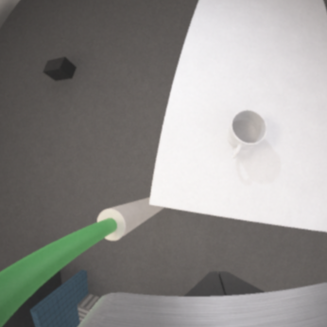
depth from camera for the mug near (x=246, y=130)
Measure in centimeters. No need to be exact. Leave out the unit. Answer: 49
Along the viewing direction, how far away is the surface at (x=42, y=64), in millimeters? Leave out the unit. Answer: 1889
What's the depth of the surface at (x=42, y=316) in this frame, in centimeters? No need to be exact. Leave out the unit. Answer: 83
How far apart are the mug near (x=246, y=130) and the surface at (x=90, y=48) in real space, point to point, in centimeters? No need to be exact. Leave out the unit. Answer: 200
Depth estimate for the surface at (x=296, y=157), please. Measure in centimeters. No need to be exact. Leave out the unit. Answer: 46
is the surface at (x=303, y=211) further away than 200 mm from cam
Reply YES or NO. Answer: YES.
